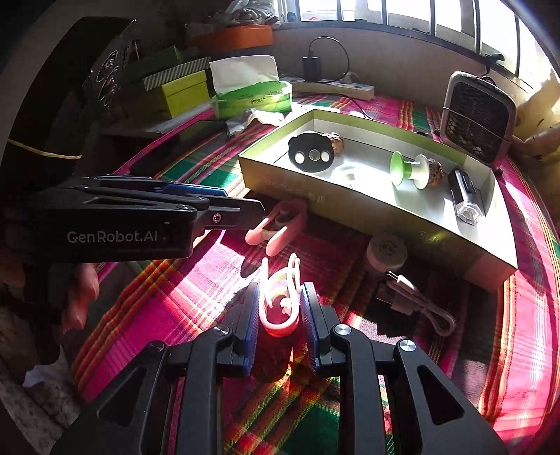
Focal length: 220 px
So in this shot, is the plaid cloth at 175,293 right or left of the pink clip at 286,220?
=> Left
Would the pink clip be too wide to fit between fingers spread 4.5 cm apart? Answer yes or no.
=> No
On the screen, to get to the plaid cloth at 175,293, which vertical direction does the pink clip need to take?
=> Down
